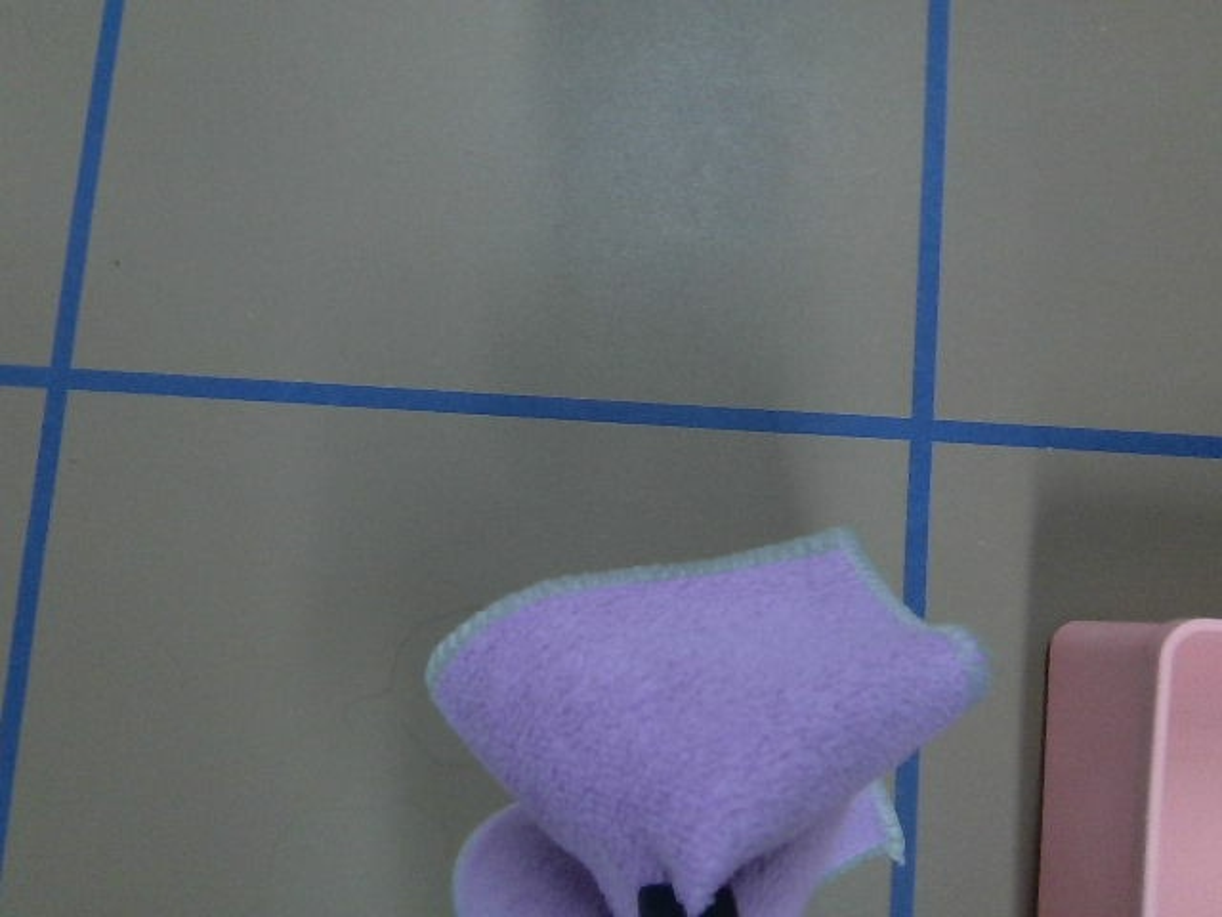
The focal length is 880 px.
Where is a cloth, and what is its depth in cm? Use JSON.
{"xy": [705, 717], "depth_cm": 17.0}
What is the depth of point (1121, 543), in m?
0.390
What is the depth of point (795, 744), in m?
0.167
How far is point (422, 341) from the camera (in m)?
0.411
